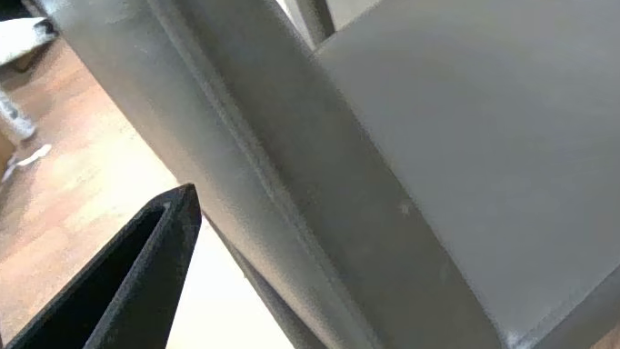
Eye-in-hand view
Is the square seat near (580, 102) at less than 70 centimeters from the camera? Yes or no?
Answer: Yes
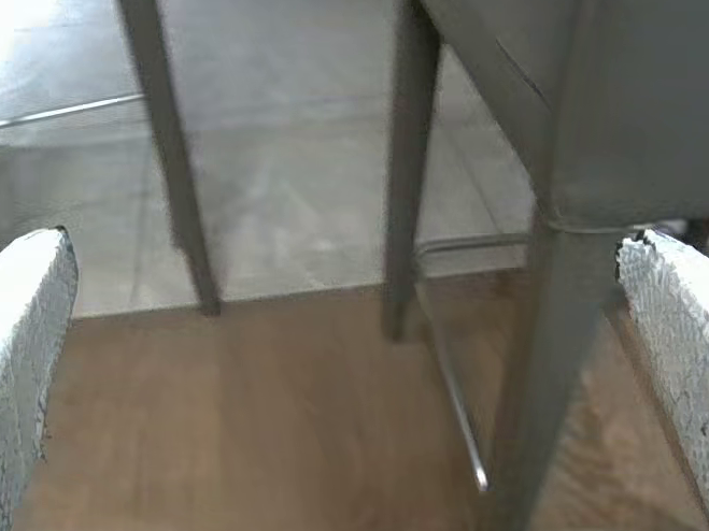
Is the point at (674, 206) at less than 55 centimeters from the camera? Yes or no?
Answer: Yes
